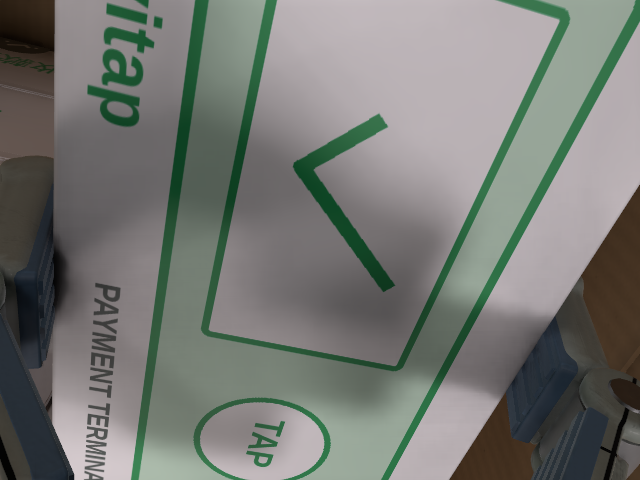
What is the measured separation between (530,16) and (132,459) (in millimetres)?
125

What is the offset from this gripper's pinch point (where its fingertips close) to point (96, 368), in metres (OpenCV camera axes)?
(-0.043, 0.023, -0.015)

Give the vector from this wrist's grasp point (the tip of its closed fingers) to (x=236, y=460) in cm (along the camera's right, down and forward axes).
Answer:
(-1.7, 4.9, 0.1)

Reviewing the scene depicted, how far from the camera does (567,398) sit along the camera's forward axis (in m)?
0.10

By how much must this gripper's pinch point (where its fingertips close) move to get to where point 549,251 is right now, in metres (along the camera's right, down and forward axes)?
(0.046, -0.002, -0.030)

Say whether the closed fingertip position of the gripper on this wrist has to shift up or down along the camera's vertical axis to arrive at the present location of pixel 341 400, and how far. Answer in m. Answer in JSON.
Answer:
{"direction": "down", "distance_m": 0.032}

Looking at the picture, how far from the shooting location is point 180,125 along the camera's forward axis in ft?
0.28

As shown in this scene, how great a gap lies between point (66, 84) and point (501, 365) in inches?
3.84

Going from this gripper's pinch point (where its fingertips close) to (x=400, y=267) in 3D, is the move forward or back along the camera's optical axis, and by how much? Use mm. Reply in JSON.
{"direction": "back", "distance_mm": 28}

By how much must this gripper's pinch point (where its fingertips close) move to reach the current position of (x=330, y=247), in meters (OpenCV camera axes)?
(0.006, -0.003, -0.031)

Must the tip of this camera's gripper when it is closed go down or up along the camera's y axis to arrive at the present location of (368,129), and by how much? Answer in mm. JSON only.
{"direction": "up", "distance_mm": 22}

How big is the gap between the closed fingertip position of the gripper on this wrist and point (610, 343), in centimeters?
13.2

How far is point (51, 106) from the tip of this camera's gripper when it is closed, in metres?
0.24

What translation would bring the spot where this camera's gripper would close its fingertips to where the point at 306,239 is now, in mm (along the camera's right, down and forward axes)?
(1, -4, -32)

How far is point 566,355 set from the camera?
100 mm

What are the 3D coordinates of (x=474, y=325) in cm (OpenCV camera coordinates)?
(3.1, 1.7, 10.7)

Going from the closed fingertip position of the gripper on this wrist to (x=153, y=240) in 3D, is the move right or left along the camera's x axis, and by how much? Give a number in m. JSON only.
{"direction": "left", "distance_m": 0.026}

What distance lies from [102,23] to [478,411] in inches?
4.20

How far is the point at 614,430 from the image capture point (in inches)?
3.38

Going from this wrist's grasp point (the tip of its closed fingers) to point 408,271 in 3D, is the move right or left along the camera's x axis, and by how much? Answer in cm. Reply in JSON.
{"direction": "right", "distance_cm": 2.0}
